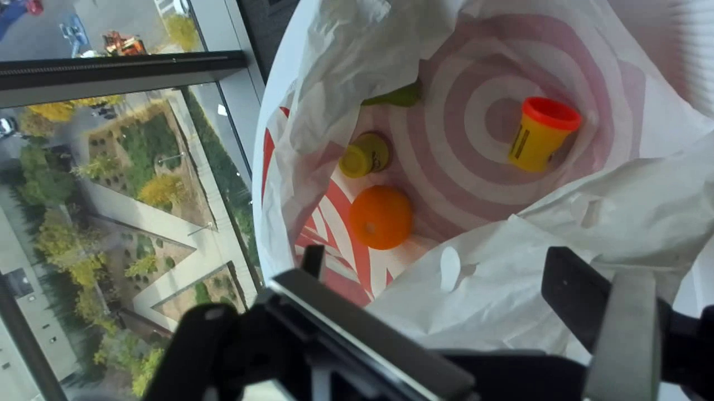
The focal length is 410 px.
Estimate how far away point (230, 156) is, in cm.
177.2
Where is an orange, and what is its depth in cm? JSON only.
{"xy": [381, 216], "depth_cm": 47.0}
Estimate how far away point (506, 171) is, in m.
0.431
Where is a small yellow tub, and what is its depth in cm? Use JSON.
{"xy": [366, 155], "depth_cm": 45.5}
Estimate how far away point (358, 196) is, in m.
0.496
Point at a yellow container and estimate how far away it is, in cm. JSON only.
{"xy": [527, 142], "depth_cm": 38.5}
